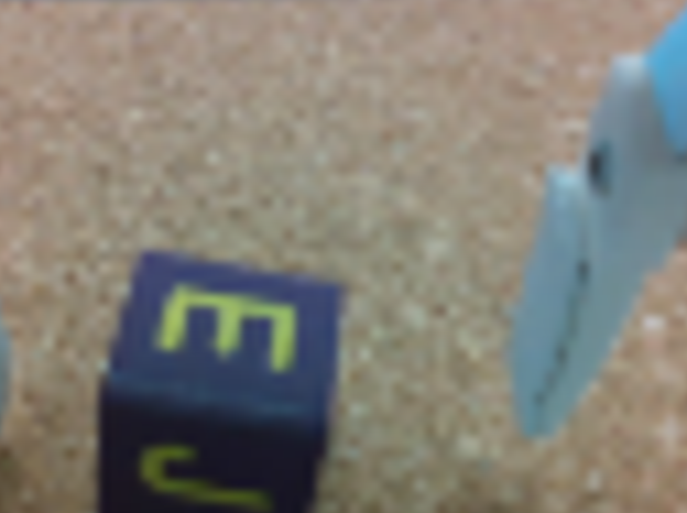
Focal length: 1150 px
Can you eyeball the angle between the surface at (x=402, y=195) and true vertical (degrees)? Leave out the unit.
90
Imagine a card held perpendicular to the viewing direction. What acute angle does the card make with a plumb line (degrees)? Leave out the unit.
40
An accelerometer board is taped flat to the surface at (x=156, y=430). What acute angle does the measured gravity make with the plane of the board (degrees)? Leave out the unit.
5
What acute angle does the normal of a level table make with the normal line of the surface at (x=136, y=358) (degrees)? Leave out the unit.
5
